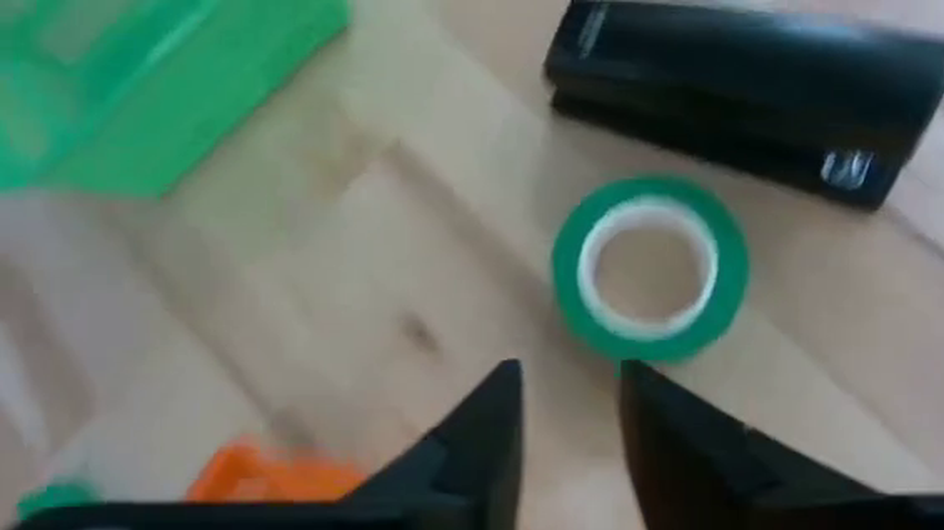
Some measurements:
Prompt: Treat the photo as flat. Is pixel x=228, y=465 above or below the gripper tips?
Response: In the photo, pixel x=228, y=465 is below the gripper tips.

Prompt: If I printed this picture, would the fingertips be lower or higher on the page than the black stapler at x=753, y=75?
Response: The fingertips are lower in the picture.

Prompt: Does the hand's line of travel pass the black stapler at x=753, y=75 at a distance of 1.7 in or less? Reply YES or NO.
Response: NO.

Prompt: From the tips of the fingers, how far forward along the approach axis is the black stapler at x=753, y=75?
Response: 2.7 in along the approach axis.

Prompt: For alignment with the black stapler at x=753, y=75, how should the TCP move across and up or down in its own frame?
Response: It's 2.1 in right and 2.4 in up in the gripper's frame.

